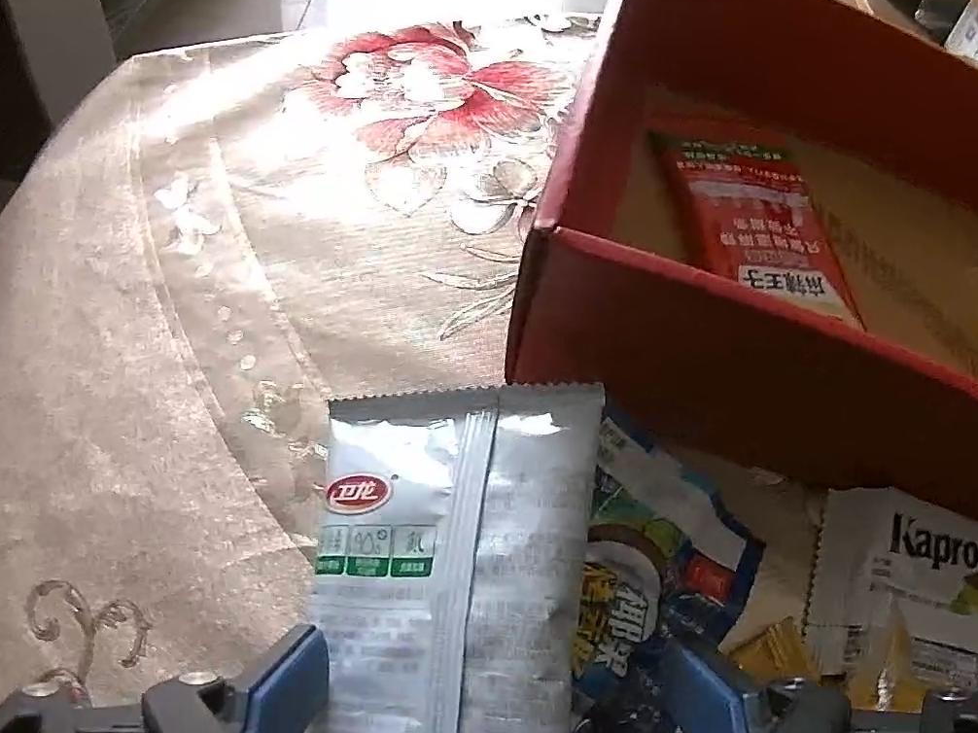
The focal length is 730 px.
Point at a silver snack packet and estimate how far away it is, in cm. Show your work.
Pixel: (454, 521)
Opposite edges: (312, 599), (576, 621)
Span in the image = √((576 − 312)² + (621 − 599)²) = 265 px
Physical span ≈ 5.9 cm
Depth = focal length × physical span ÷ span in the image = 730 × 5.9 ÷ 265 = 16.3 cm
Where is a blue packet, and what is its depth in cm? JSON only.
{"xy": [671, 565], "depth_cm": 17.4}
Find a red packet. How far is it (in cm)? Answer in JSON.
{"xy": [751, 223], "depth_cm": 22.4}
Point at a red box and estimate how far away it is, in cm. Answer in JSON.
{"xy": [719, 367], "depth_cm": 16.3}
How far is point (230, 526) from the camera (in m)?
0.180
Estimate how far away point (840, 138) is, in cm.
25.8
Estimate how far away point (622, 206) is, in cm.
23.3
